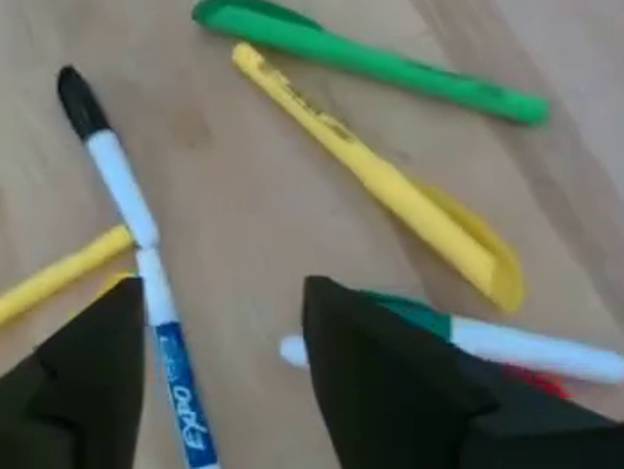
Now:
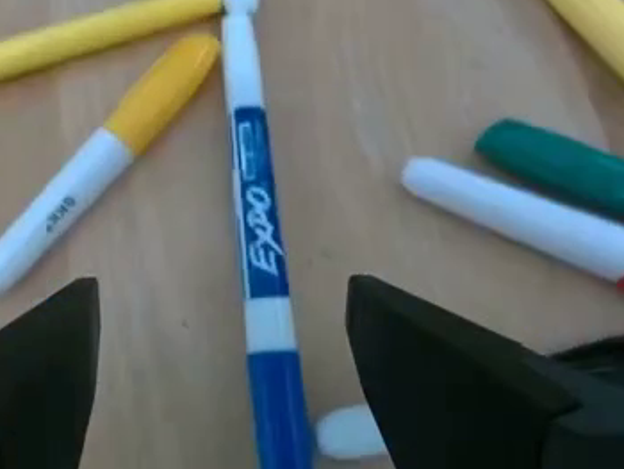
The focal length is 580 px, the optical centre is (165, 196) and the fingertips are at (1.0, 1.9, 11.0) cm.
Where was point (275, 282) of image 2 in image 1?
[205, 456]
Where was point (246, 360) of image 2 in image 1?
out of view
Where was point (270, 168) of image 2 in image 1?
[187, 367]
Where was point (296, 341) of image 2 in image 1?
out of view
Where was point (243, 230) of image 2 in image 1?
[176, 421]
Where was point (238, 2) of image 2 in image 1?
[144, 238]
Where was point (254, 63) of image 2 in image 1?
[164, 286]
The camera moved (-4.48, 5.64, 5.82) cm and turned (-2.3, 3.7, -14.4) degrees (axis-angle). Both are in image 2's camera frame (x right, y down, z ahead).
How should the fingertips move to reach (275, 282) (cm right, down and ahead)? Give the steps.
Match in image 1: (205, 456)
Lens distortion: small
With the camera's turn undone = (205, 456) rotated by (2.3, -3.7, 14.4) degrees = (106, 426)
Disparity in x = 106 - 275 = -169 px
Pixels from centre = 106 - 165 = -59 px
Depth = (focal length * move right - pixels from centre * move ahead) / disparity = (580 * (-4.48) - (-59) * 5.82) / (-169) = (-2598.4 - (-343.38)) / (-169) = -2255.02 / (-169) = 13.3 cm
Right of the camera = (x - centre x) * depth / focal length = (275 - 165) * 13.3 / 580 = 2.5 cm
Down from the camera = (y - centre y) * depth / focal length = (282 - 196) * 13.3 / 580 = 2.0 cm
Offset = (right, down, depth) - fingertips = (2.5, 2.0, 13.3) - (1.0, 1.9, 11.0) = (1.5, 0.1, 2.3) cm
Would the fingertips close on that exact spot? no
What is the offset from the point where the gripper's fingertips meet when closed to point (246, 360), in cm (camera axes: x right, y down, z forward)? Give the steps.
Match in image 1: out of view, so can't triangulate
Depth: about 12.7 cm
Right of the camera = (x - centre x) * depth / focal length = (246 - 165) * 12.7 / 580 = 1.8 cm
Down from the camera = (y - centre y) * depth / focal length = (360 - 196) * 12.7 / 580 = 3.6 cm
Offset = (right, down, depth) - fingertips = (1.8, 3.6, 12.7) - (1.0, 1.9, 11.0) = (0.8, 1.7, 1.7) cm
Would the fingertips close on that exact spot? no
